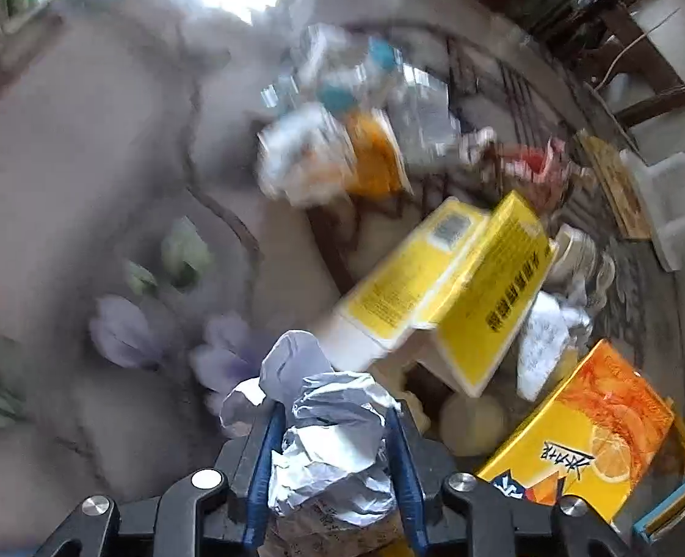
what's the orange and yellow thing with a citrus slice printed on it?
a juice drink carton
which of the yellow box @ (451, 278) and point (432, 204) does the camera see from farther away
point (432, 204)
Give me the range from the camera to the patterned table @ (24, 241). No need to be exact. Don't use digits.
thirteen centimetres
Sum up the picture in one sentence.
A gripper holds a wad of crumpled paper over a patterned tabletop littered with cartons, plastic and other trash.
Quick one: depth of the crumpled white paper ball @ (329, 443)? No need to be exact. Don't use digits.
ten centimetres
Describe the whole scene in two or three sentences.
A black gripper with blue finger pads holds crumpled white paper above a cluttered, patterned surface. Nearby are an open yellow carton, an orange and yellow drink box with fruit on it, and a blurry pile of clear plastic and wrappers. Pale purple flowers are printed on the left side of the surface.
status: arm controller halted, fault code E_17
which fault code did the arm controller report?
The arm controller reported fault code E_17.
